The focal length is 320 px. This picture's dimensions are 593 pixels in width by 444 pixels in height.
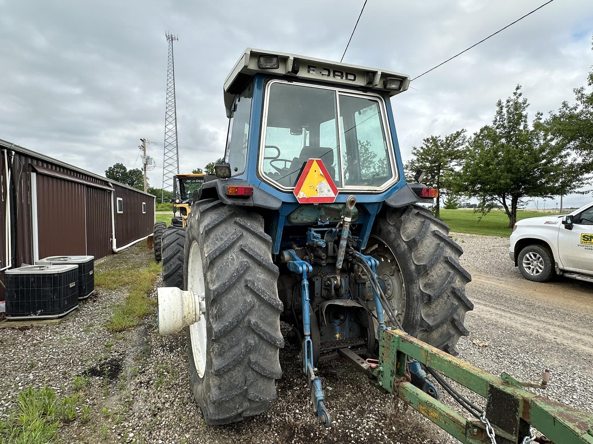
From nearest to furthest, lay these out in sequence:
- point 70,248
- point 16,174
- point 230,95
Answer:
point 230,95
point 16,174
point 70,248

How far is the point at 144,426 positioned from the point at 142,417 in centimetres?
10

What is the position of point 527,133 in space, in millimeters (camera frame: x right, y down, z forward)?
(11592, -4468, 16266)

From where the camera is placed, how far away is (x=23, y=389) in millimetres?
2637

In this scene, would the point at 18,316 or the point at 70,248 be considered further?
the point at 70,248

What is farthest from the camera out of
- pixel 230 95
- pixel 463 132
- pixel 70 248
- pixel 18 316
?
pixel 463 132

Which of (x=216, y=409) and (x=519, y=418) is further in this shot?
(x=216, y=409)

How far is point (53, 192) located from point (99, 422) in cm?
637

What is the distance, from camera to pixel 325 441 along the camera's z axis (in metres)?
2.07

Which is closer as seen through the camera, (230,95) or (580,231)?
(230,95)

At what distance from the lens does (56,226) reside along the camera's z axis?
6.94 m

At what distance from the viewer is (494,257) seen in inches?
375

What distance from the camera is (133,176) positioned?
6425 centimetres

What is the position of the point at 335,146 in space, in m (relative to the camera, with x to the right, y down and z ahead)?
(0.32, -0.61, 2.64)

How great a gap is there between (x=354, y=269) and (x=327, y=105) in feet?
4.48

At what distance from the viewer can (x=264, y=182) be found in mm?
2324

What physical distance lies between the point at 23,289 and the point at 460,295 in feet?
16.4

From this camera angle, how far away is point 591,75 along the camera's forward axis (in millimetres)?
12680

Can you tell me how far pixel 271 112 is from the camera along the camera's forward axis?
2.49 meters

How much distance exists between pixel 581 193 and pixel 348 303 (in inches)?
730

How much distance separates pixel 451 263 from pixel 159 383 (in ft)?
8.35

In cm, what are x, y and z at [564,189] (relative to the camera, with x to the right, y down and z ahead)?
(1266, -154, 1534)

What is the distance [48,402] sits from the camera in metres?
2.38
